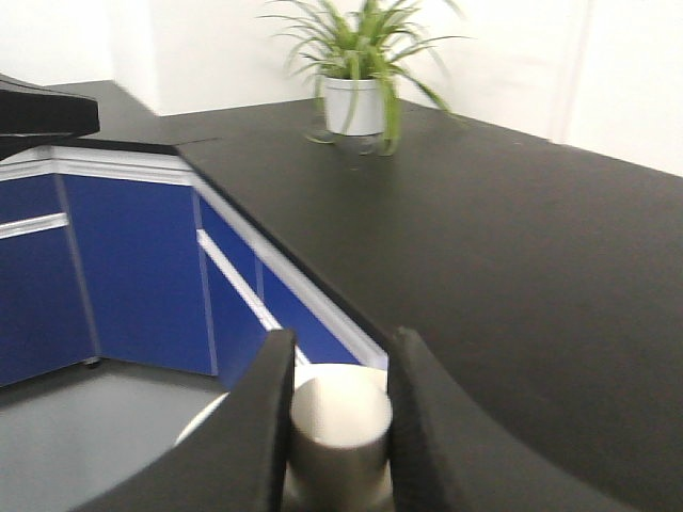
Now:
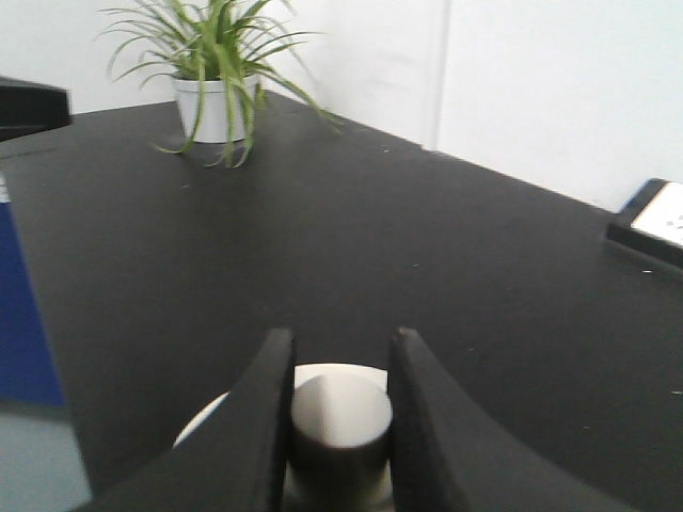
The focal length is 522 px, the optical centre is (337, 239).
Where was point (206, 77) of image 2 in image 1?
[361, 76]
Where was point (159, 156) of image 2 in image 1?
[315, 145]
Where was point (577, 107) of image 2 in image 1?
out of view
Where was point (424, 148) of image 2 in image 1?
[552, 142]
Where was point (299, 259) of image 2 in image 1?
[488, 226]
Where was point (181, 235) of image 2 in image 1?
[376, 206]
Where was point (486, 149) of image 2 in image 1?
[619, 142]
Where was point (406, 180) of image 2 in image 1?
[549, 168]
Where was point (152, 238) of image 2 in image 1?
[352, 207]
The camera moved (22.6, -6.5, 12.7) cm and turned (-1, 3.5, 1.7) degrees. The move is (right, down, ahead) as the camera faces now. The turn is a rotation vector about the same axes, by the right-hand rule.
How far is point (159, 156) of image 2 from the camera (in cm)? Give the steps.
In image 1: (315, 145)
Lens distortion: small
Without the rotation = (315, 145) rotated by (1, -3.5, -1.7) degrees = (280, 136)
Shift in x = 280 - 159 = 121 px
Pixels from centre = 280 - 337 = -57 px
Depth = (focal length * move right - pixels from centre * move ahead) / shift = (522 * 22.6 - (-57) * 12.7) / 121 = (11797.2 - (-723.9)) / 121 = 12521.1 / 121 = 103.5 cm
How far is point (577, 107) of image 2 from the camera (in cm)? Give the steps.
In image 1: out of view, so can't triangulate
Depth by eye ≈ 78.8 cm
